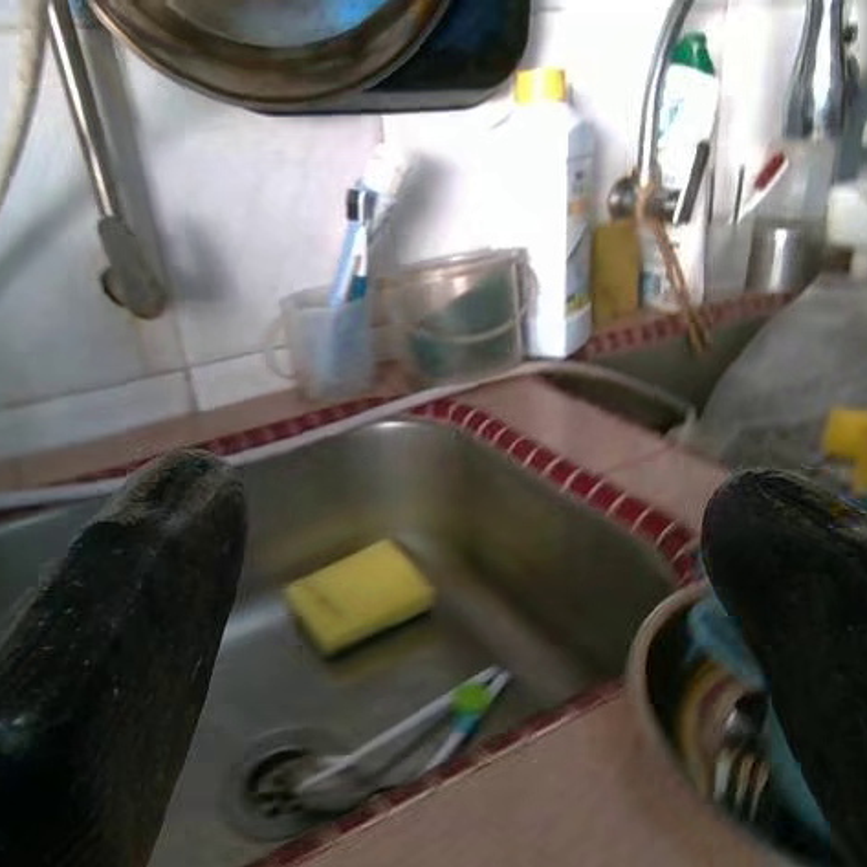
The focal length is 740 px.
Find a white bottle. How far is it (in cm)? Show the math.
Pixel: (552, 142)
Edge pixels: (549, 68), (549, 356)
Size in the image = 356 - 68 = 288 px
Actual size: about 22.3 cm
Distance from the camera = focal length * actual size / size in the image = 740 * 22.3 / 288 = 57.3 cm
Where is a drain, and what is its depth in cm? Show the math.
Pixel: (263, 807)
Edge pixels: (258, 837), (296, 730)
Size in the image = sqrt((296 - 258)^2 + (837 - 730)^2) = 114 px
Actual size: about 7.2 cm
Distance from the camera = focal length * actual size / size in the image = 740 * 7.2 / 114 = 46.7 cm
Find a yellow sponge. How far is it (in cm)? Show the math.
Pixel: (373, 591)
Edge pixels: (302, 623), (416, 569)
Size in the image = sqrt((416 - 302)^2 + (623 - 569)^2) = 126 px
Actual size: about 9.5 cm
Distance from the camera = focal length * actual size / size in the image = 740 * 9.5 / 126 = 55.8 cm
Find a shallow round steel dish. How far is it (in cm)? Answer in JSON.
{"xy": [283, 55], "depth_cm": 46.7}
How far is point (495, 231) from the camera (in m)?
0.611
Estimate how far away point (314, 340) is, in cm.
54.7
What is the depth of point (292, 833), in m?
0.412
